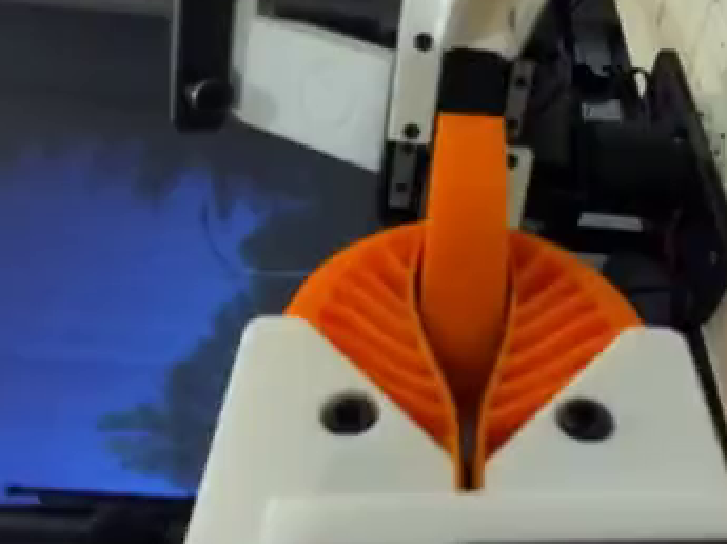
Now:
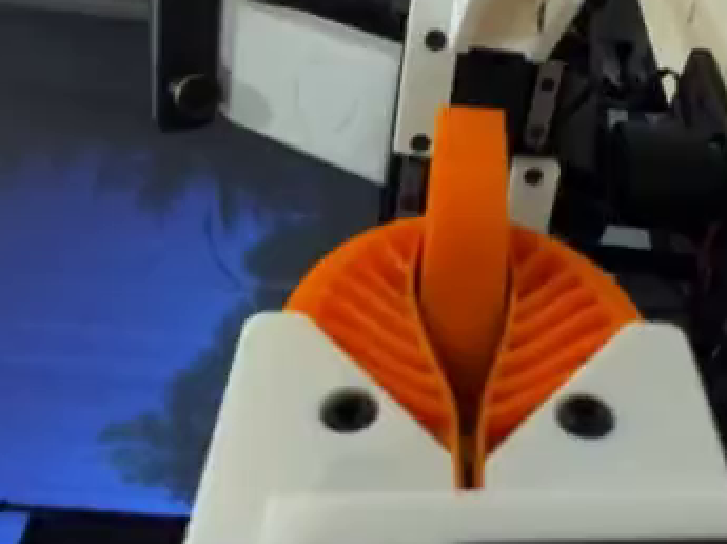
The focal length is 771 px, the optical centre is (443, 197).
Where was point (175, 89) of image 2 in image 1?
[192, 93]
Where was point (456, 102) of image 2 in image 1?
[447, 104]
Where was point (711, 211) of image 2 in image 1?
[673, 197]
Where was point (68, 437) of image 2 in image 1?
[71, 425]
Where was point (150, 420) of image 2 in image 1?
[149, 407]
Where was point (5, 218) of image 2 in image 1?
[3, 211]
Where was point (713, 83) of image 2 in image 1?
[677, 82]
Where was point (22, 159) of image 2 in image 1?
[18, 152]
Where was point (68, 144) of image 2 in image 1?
[63, 137]
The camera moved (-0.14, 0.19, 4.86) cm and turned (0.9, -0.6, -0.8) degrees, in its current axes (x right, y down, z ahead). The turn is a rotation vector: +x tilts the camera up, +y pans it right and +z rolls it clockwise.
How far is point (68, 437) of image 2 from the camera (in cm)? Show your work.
In image 1: (71, 425)
Lens distortion: small
Without the rotation = (71, 425) rotated by (-0.9, 0.6, 0.8) degrees = (76, 432)
Disparity in x = 76 - 68 = 8 px, too small to triangulate
Depth by eye ≈ 219.2 cm
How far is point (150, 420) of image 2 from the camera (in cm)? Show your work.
In image 1: (149, 407)
Lens distortion: small
Without the rotation = (149, 407) rotated by (-0.9, 0.6, 0.8) degrees = (154, 415)
Disparity in y = 415 - 420 = -5 px, too small to triangulate
Depth by eye ≈ 226.6 cm
